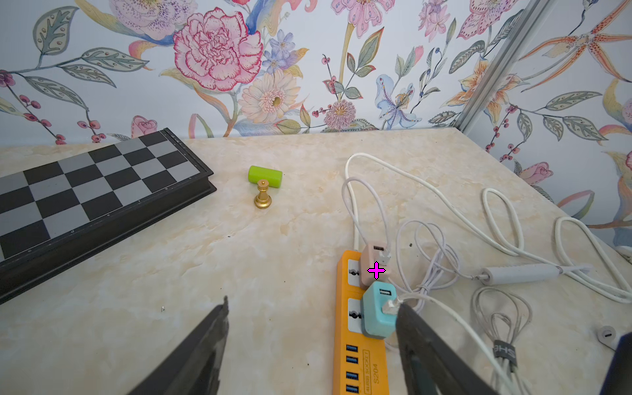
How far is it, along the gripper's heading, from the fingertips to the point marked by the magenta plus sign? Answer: Approximately 12.1 cm.
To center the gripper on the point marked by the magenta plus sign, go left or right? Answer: Right.
